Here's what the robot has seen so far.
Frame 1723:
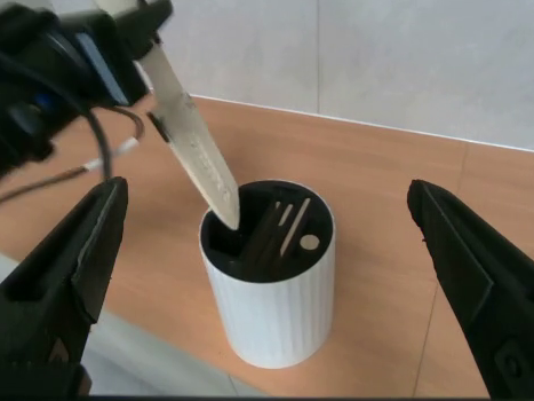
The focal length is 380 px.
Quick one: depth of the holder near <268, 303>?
40 cm
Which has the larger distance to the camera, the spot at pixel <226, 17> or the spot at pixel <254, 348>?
the spot at pixel <226, 17>
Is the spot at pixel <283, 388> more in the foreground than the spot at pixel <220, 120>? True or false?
true
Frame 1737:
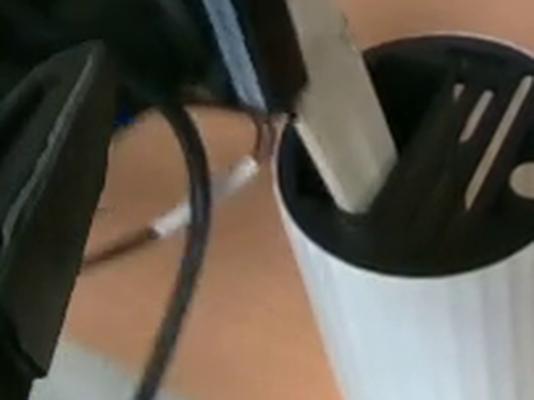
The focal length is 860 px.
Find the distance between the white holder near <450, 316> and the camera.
39 cm
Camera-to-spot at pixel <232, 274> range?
65 cm
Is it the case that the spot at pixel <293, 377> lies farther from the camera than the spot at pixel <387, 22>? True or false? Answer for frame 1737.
false
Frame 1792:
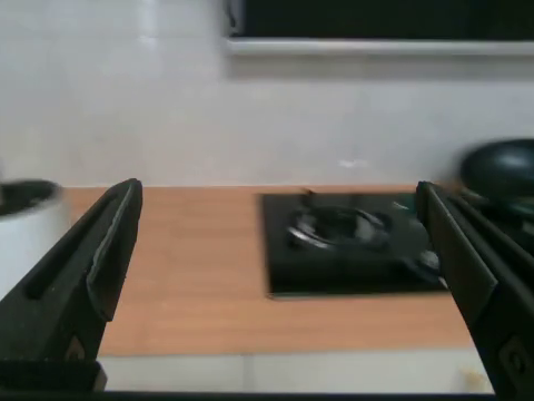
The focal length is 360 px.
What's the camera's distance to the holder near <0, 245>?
45 cm
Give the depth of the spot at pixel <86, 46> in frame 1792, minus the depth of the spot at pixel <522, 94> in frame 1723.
19 cm
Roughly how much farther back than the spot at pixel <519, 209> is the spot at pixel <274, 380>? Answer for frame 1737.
21 cm
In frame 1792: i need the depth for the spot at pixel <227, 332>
56 cm
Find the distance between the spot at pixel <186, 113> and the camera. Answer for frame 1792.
97 cm
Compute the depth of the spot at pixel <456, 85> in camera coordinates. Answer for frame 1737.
43 cm
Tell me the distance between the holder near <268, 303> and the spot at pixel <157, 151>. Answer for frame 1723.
64 cm
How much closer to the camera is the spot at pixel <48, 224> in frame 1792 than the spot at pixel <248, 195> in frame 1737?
20 cm
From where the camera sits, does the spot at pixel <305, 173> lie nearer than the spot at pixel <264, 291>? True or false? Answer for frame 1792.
false
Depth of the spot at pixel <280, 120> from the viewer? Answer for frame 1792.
100 cm
